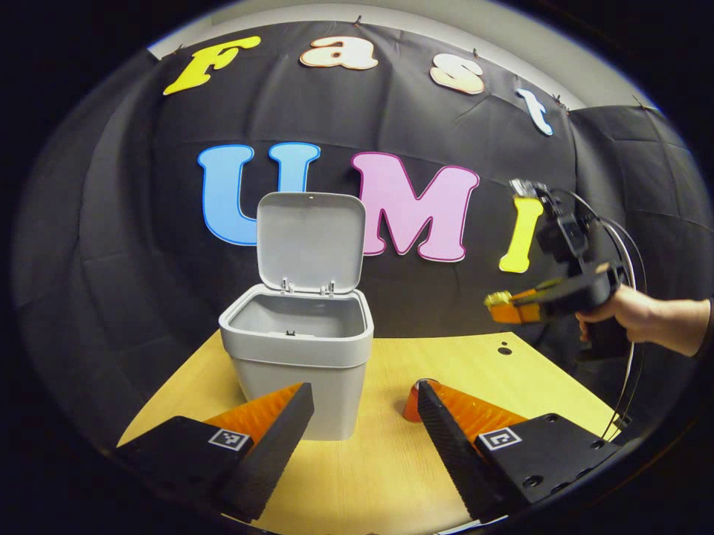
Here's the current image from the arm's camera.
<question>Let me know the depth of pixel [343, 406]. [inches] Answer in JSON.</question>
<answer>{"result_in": 12.2}</answer>
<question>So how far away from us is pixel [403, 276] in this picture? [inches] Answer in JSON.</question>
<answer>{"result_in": 26.9}</answer>
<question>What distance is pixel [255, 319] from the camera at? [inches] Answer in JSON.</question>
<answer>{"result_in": 16.6}</answer>
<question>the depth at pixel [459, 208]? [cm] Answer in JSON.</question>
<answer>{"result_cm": 60.2}</answer>
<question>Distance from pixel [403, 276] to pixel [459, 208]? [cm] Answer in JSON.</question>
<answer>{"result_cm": 27.8}</answer>
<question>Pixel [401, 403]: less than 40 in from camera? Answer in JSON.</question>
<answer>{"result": true}</answer>
